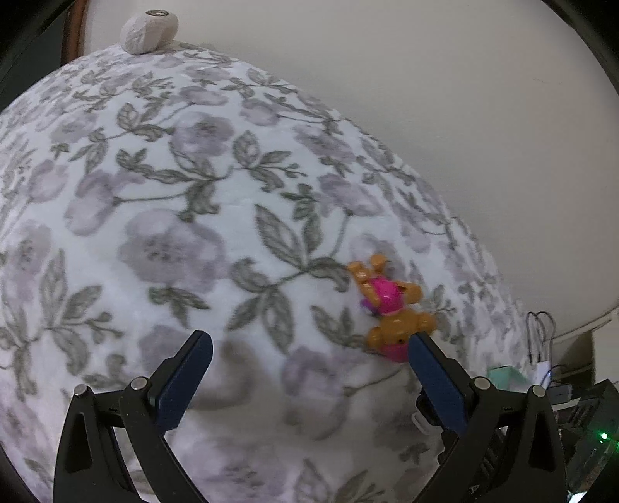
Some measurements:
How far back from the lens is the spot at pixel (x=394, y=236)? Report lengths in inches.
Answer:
8.6 in or so.
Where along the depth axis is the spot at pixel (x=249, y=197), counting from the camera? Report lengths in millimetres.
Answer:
I'd estimate 171 mm.
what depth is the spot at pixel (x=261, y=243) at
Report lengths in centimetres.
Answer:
Maybe 16.0 cm.
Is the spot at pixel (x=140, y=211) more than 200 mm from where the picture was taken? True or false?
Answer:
false
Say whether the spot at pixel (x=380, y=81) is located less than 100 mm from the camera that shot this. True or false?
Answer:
false
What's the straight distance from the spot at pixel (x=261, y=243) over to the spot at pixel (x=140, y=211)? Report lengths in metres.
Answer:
About 0.091 m, straight-line.
